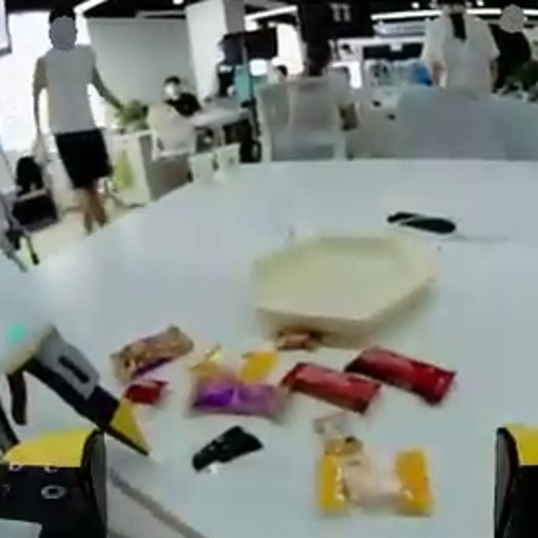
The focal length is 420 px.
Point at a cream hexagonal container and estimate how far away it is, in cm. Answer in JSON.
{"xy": [349, 282], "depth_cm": 50.3}
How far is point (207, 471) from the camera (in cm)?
26.8
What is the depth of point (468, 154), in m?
1.119
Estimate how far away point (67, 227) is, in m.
3.685
